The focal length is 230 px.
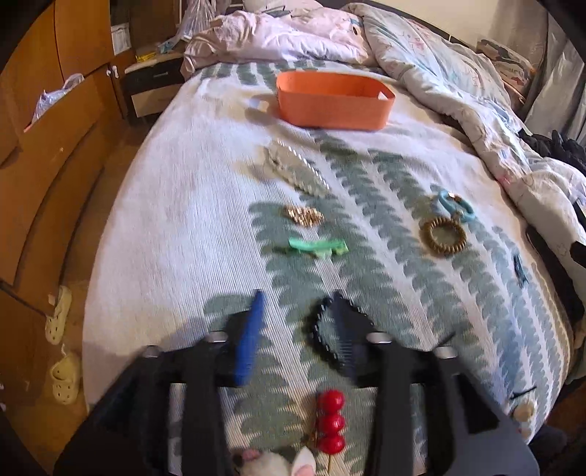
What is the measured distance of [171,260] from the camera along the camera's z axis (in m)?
0.185

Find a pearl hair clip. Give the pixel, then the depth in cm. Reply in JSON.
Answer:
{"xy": [299, 170], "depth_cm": 25.7}

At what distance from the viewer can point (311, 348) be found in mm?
164

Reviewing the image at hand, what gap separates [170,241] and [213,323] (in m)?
0.091

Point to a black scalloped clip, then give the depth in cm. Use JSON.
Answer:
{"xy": [316, 331], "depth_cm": 16.9}

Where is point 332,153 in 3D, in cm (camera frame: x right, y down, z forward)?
(5.4, -12.0, 29.9)

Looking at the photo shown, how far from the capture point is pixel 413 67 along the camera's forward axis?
20.58 inches

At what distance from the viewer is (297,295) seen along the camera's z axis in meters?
0.189

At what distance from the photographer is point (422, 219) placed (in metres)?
0.248

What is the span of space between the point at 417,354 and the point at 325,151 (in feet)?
0.939

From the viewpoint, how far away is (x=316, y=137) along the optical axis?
305 millimetres

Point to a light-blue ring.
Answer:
(456,207)

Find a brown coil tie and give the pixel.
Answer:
[443, 236]

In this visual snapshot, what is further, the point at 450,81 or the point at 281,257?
the point at 450,81

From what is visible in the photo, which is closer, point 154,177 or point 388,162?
point 154,177

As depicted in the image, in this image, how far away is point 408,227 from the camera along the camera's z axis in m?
0.242

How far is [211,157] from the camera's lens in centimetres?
26.8

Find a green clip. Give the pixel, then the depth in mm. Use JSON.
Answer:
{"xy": [319, 247], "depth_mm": 212}

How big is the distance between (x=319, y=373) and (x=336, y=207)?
17.5 cm

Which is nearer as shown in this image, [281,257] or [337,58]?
[281,257]

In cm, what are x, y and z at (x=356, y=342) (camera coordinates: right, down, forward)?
(2.4, 4.0, 7.9)

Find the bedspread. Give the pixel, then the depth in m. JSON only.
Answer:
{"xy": [176, 220], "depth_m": 0.210}

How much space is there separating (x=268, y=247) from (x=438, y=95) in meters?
0.632
